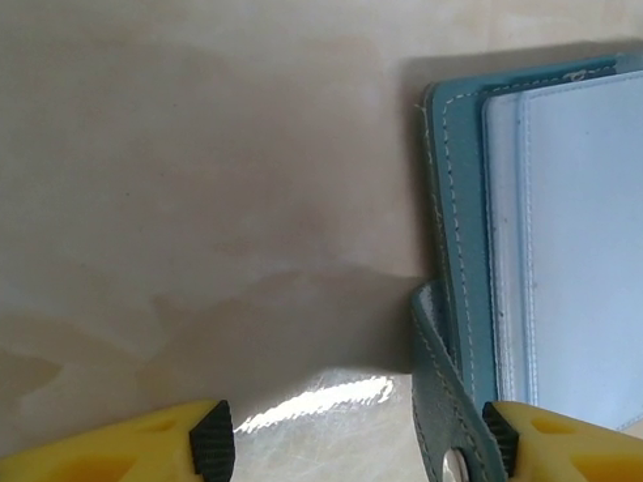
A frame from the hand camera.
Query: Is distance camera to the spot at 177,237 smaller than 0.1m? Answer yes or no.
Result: yes
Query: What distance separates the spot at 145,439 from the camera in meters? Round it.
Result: about 0.07m
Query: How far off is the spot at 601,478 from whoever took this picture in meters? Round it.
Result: about 0.07m
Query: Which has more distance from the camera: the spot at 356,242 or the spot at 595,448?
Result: the spot at 356,242
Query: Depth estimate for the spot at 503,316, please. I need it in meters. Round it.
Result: about 0.11m
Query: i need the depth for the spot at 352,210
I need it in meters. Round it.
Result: about 0.10m
